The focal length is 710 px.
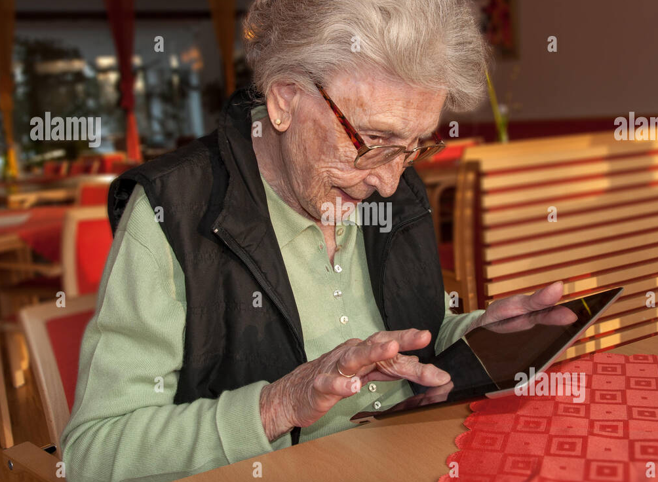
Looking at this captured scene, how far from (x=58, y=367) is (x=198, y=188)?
0.41 m

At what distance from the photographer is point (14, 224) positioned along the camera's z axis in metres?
3.52

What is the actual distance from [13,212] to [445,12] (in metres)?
3.34

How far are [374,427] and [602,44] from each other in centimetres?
602

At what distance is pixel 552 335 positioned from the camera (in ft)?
3.22

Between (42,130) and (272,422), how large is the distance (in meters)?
9.06

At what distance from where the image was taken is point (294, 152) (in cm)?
125

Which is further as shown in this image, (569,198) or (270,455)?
(569,198)

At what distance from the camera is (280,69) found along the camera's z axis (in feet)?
4.02

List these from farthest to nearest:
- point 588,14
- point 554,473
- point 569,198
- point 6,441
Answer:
point 588,14 > point 6,441 > point 569,198 > point 554,473

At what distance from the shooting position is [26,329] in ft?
4.09

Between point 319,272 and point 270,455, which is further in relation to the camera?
point 319,272

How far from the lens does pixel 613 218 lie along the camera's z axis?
198 cm

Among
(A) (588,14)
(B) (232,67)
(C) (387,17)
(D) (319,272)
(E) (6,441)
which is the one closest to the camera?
(C) (387,17)

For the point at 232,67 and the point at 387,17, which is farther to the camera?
the point at 232,67

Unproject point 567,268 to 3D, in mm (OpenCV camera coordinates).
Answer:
(658, 75, 1942)

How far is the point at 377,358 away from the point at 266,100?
58 cm

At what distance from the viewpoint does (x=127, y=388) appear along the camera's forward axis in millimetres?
1055

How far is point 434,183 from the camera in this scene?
442cm

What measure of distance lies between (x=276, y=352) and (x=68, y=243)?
183 cm

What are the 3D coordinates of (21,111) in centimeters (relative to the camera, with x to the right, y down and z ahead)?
(-424, -179, 1004)

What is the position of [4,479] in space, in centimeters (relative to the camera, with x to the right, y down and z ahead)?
(-113, 83, 254)

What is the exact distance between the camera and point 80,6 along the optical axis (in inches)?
399
